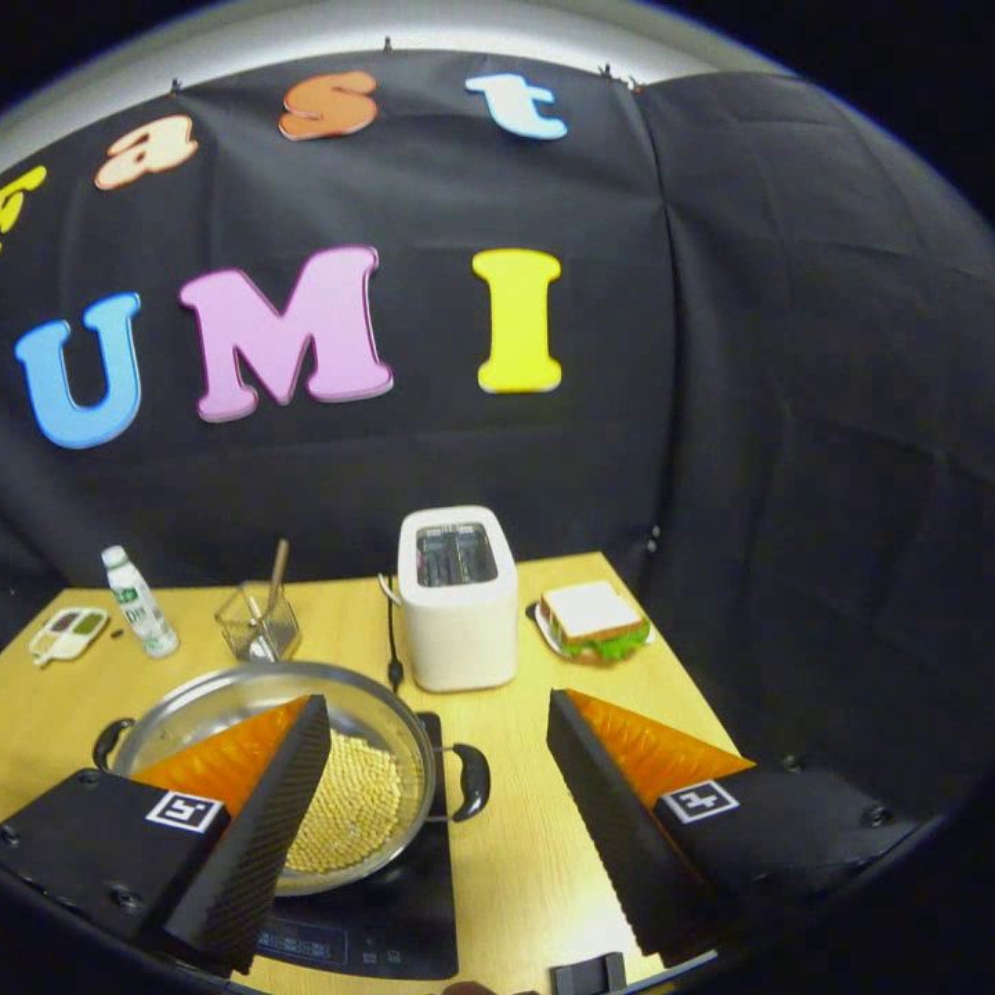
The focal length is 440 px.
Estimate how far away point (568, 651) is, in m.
0.492
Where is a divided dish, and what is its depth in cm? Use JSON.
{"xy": [68, 633], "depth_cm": 57.8}
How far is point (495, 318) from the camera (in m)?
0.718
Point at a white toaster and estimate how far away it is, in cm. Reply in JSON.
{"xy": [455, 597], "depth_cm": 43.0}
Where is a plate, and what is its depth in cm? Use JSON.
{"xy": [546, 632], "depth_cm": 55.2}
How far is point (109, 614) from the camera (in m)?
0.676
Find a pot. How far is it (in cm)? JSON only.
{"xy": [238, 698], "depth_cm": 38.5}
